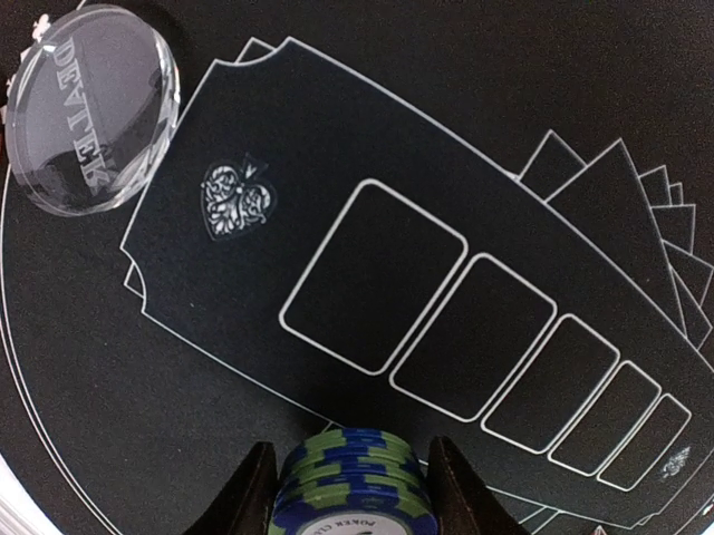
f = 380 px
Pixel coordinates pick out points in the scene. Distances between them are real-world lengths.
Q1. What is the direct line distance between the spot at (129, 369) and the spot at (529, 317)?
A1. 4.8 in or so.

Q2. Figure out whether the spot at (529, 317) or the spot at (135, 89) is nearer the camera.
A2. That would be the spot at (135, 89).

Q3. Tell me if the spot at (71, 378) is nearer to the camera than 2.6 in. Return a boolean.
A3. False

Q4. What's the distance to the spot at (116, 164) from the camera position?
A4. Close to 3.4 in.

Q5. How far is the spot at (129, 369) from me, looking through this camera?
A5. 4.2 in.

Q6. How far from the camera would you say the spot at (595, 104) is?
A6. About 3.5 in from the camera.

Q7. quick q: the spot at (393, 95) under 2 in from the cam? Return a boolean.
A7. False

